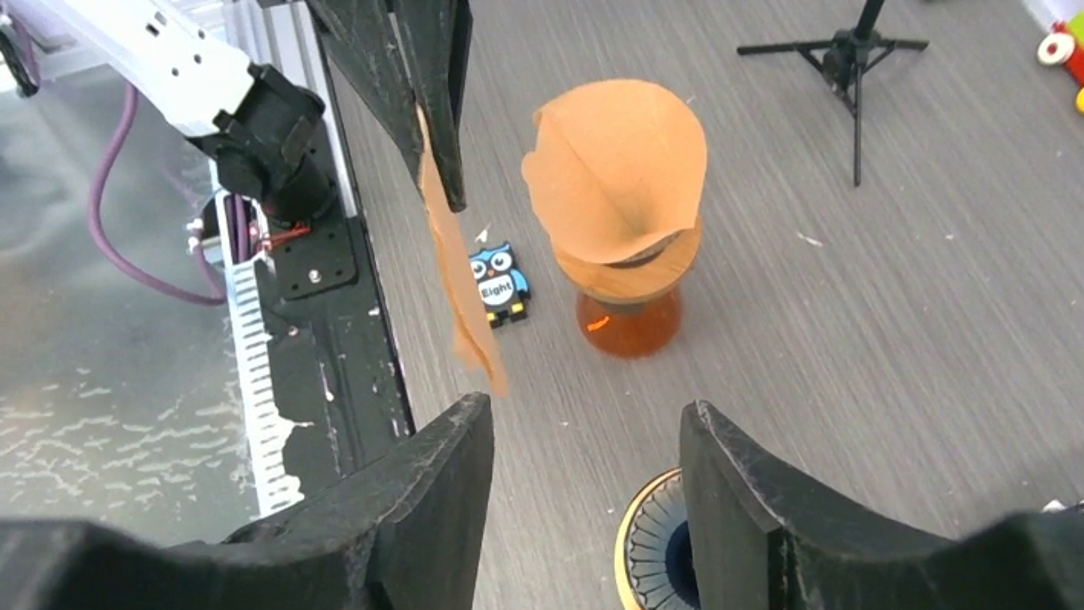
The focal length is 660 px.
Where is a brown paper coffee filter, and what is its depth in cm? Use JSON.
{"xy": [613, 167], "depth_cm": 41.2}
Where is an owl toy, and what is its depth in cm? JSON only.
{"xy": [500, 282], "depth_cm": 56.6}
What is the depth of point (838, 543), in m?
0.068
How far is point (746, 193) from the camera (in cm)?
60.9
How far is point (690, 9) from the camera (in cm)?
69.6
